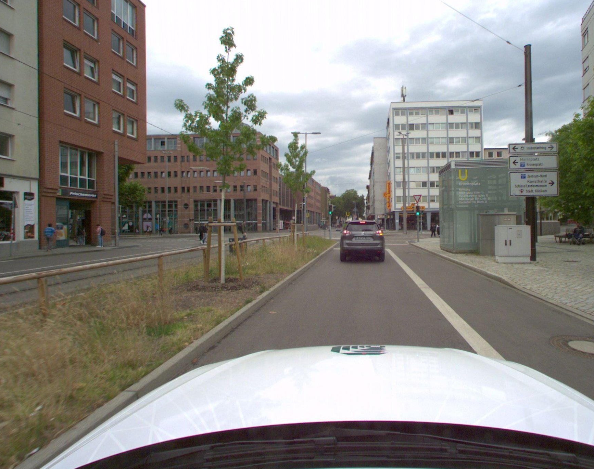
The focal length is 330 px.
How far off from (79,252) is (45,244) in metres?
3.57

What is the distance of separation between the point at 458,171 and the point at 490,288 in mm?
9104

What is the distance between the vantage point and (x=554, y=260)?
38.2 ft

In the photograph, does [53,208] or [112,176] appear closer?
[53,208]

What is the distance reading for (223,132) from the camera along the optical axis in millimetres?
7430

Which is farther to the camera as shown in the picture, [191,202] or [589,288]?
[191,202]

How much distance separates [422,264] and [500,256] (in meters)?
2.77

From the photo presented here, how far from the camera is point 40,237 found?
2454 centimetres

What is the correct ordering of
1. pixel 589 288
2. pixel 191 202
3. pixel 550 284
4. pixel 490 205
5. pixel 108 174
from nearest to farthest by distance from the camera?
pixel 589 288 < pixel 550 284 < pixel 490 205 < pixel 108 174 < pixel 191 202

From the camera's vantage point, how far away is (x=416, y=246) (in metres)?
21.7

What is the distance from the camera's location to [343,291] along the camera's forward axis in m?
7.45

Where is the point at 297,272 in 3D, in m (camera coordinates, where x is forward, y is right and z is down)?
(9.90, 0.07, 1.10)

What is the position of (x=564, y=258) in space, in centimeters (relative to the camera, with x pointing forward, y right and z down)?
(1219, 1111, 101)

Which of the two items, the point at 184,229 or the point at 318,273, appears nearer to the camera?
the point at 318,273

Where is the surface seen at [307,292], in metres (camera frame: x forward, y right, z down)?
(7.60, 0.29, 1.29)

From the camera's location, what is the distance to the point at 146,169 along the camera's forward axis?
7389 cm

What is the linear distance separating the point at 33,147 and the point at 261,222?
47075 mm

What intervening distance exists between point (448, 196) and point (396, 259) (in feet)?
14.9

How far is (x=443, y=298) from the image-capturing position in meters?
6.44

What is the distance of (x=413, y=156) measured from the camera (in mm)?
65480

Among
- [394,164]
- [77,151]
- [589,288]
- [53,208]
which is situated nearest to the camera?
[589,288]

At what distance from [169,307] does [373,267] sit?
7.85m

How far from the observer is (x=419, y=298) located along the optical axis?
6.46m
